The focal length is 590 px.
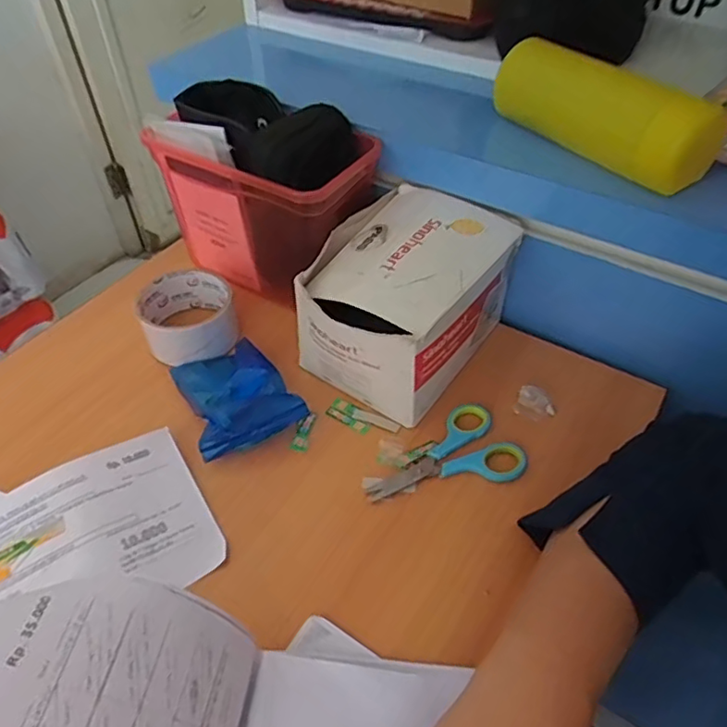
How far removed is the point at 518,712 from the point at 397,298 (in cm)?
25.9

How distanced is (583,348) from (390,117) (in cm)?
34.3

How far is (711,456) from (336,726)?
0.874 ft

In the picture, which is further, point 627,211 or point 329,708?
point 627,211

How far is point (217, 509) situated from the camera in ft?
1.36

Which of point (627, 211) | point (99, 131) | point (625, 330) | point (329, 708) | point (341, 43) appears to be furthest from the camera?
point (99, 131)

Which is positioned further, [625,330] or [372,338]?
[625,330]

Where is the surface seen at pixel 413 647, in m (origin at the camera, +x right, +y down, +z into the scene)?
(0.031, 0.177, 0.366)

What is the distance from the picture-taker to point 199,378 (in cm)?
47.2

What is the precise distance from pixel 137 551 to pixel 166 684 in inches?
5.27

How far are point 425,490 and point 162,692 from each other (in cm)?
21.4

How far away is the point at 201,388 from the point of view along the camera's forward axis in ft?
1.51

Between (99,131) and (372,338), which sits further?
(99,131)

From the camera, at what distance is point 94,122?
1.63 m

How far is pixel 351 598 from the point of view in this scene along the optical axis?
1.261ft

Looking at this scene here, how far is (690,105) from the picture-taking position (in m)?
0.40

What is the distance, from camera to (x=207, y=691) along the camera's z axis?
0.28 m

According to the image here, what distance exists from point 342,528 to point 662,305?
311 mm

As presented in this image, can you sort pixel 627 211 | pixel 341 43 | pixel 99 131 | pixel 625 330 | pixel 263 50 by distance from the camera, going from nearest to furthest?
pixel 627 211, pixel 625 330, pixel 341 43, pixel 263 50, pixel 99 131

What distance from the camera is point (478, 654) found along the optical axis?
1.178 feet

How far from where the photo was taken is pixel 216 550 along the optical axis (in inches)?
15.50

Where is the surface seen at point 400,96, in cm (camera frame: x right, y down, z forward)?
(4.1, -29.3, 64.4)

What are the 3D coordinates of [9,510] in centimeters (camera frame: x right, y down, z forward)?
(-24.1, 10.0, 40.0)
